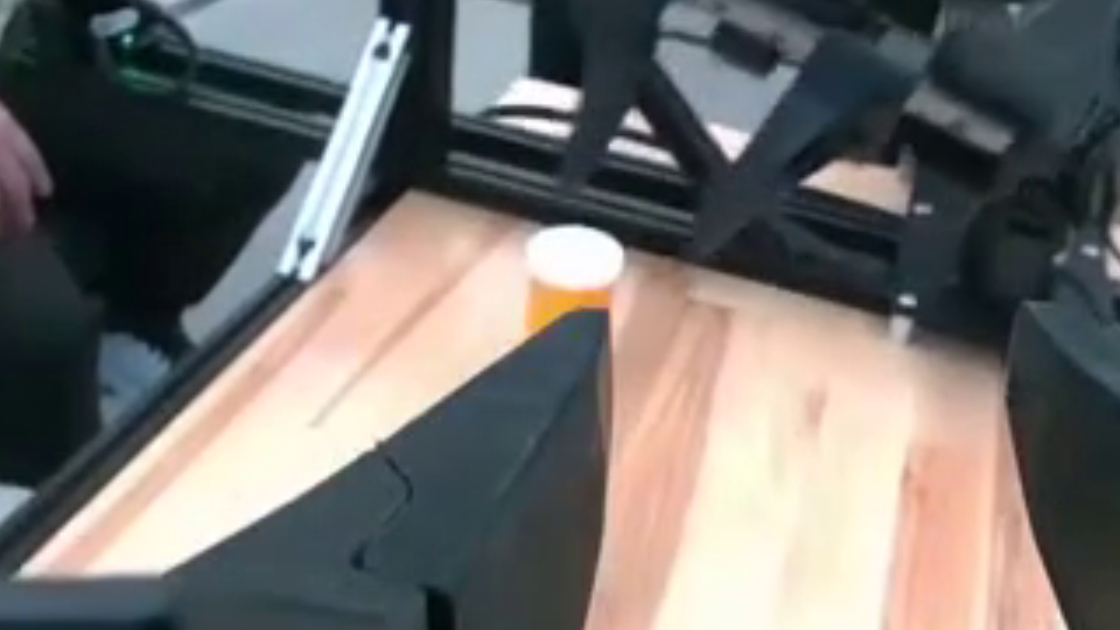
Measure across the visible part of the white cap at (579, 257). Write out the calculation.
Real span ≈ 4.7 cm
Endpoints: (526, 257), (624, 257)
Span in the image = 624 - 526 = 98 px
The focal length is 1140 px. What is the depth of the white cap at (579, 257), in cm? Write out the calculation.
Depth = focal length × real span / span in the image = 1140 × 4.7 / 98 = 54.7 cm
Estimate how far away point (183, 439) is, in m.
0.495
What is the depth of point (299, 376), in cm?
54.2
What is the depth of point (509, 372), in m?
0.089
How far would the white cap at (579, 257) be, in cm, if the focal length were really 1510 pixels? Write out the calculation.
Depth = focal length × real span / span in the image = 1510 × 4.7 / 98 = 72.4 cm
